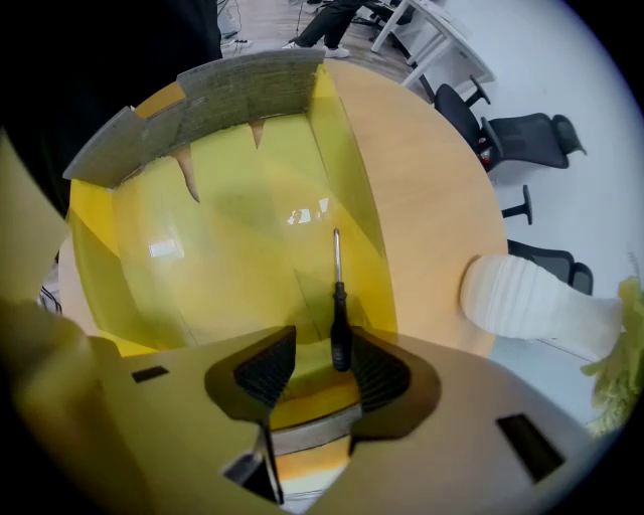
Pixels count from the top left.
How far into the scene is the spot at (202, 223), counting from the camera (metres)? No need to be exact. Format: JSON
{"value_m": 0.08}
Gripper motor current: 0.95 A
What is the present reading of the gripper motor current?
The gripper motor current is 0.95 A.
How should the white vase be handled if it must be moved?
It should be gripped gently around its body and kept upright so that it does not tip over.
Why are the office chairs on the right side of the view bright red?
The office chairs are not bright red; they are black.
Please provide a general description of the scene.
A round wooden table holds an open box with a yellow interior, and a screwdriver with a dark handle lies near the jaws of the gripper. A white ribbed vase containing greenery stands to the right of the box. Black office chairs, a white desk and part of a person are visible in the background.
Find the depth of the spot at (451, 308). I need it in metres. No need to be exact. Format: JSON
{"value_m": 0.16}
Need the farther of the spot at (441, 241) and the open yellow cardboard box at (200, 251) from the camera. Format: JSON
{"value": "spot at (441, 241)"}
Is the distance from the camera to the spot at (454, 248) smaller than the distance from the camera to the spot at (306, 160)? Format: JSON
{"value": false}
